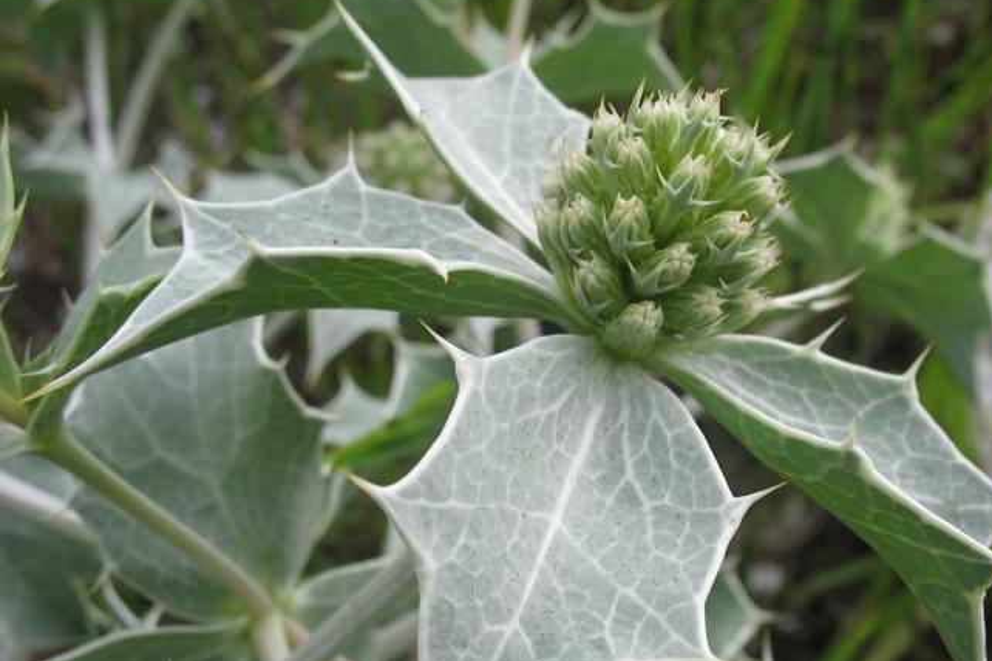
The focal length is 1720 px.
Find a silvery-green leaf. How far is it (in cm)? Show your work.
Pixel: (328, 264)
Edge pixels: (45, 389), (536, 264)
Apparent size = √((536 − 45)² + (389 − 264)²) = 507 px
Real size ≈ 3.6 cm
Depth = focal length × real size ÷ apparent size = 1720 × 3.6 ÷ 507 = 12.2 cm
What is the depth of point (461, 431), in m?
0.12
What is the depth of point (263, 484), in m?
0.16
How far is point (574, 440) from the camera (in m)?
0.12
